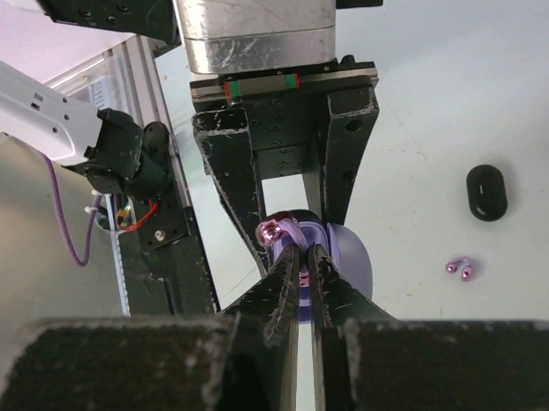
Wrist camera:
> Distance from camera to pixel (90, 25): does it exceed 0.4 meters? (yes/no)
No
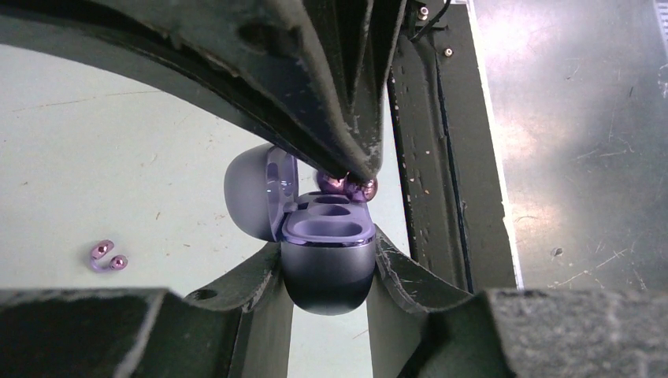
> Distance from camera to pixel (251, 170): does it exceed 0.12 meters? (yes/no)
No
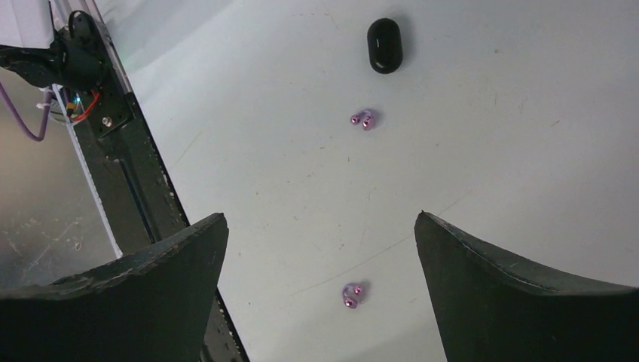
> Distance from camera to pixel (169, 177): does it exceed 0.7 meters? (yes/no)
No
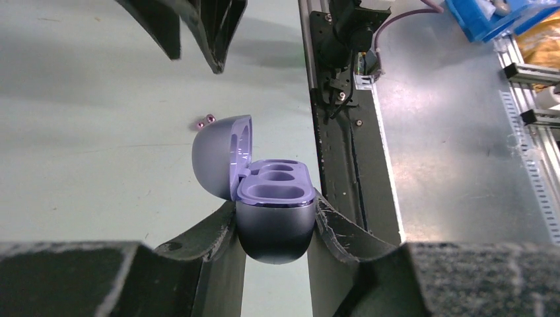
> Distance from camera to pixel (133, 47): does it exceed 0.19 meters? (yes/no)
Yes
